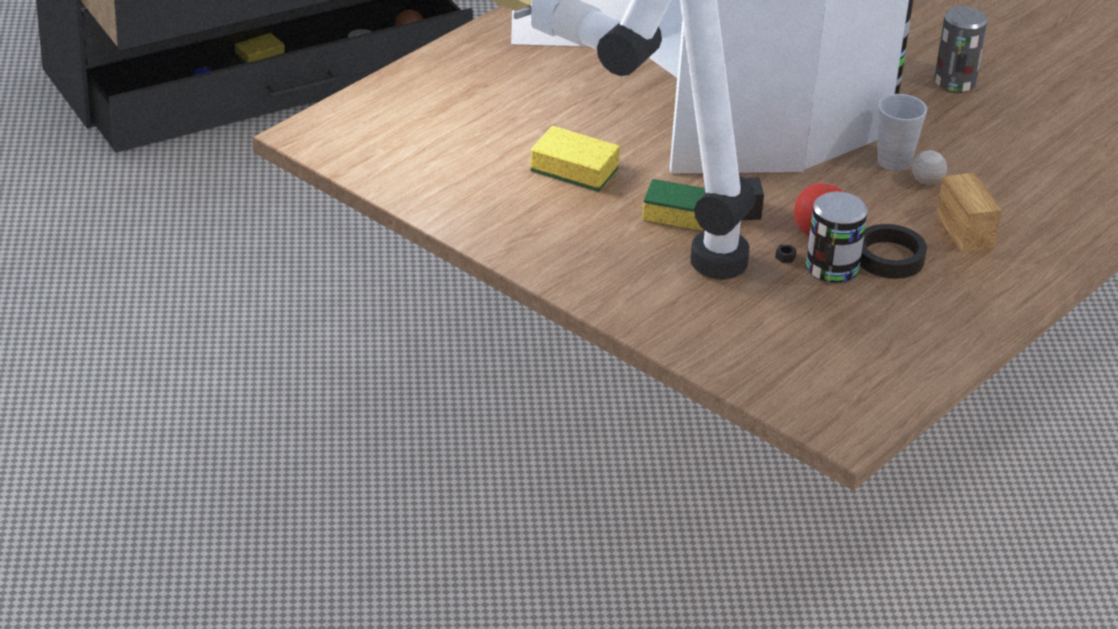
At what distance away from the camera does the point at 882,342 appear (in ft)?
10.814

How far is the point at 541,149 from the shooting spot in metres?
3.560

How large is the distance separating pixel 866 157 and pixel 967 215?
263 millimetres

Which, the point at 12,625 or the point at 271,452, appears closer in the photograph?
the point at 12,625

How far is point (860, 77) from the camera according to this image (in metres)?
3.588

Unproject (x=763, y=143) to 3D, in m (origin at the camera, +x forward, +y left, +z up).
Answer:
(3.574, -0.298, 0.250)

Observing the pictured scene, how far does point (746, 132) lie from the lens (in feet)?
11.677

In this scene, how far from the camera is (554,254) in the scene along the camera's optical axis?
342.3 cm

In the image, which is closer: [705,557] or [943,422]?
[705,557]

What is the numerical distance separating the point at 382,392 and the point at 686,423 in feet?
1.901

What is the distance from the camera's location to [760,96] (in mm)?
3524

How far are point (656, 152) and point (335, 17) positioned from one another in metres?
2.182

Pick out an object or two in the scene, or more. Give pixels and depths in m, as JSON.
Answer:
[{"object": "ball", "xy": [929, 168], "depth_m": 3.570}]

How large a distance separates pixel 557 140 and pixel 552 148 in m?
0.023

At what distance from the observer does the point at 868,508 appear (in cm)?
444.3

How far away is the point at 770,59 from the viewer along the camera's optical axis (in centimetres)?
348.7

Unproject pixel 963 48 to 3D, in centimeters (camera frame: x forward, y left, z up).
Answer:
(375.9, -62.1, 40.9)

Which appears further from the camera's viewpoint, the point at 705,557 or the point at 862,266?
the point at 705,557
